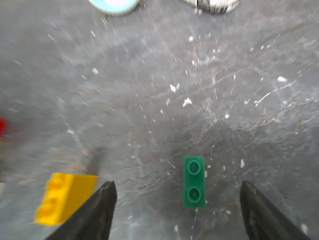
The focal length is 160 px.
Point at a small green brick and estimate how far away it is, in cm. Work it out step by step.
Position in the image: (194, 182)
Endpoints: (183, 182), (205, 182)
Size in the image = 205 - 183 = 22 px
Physical size ≈ 1.6 cm
Depth = focal length * physical size / size in the image = 160 * 1.6 / 22 = 11.6 cm
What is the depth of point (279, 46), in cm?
20.1
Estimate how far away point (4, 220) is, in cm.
15.1
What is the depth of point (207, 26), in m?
0.227
